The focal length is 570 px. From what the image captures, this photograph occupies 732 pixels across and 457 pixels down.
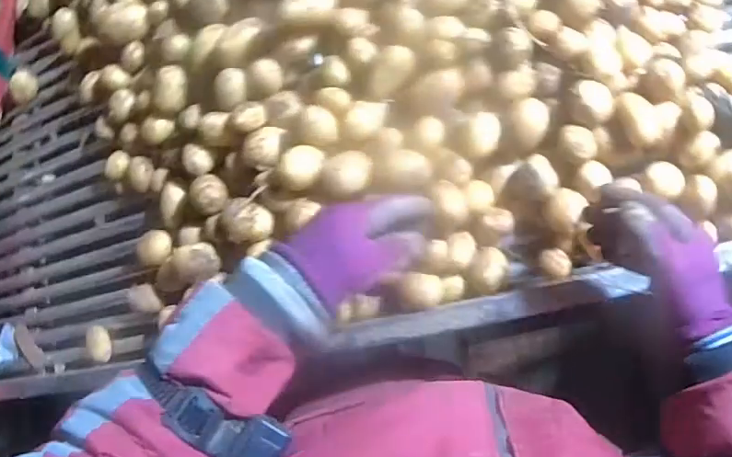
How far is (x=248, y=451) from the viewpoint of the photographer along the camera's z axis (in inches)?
14.10

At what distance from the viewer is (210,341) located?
35.8cm

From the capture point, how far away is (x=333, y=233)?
16.57 inches

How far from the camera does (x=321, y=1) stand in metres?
0.52

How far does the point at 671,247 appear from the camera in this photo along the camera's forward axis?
0.37 meters

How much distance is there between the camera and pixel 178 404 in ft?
1.16
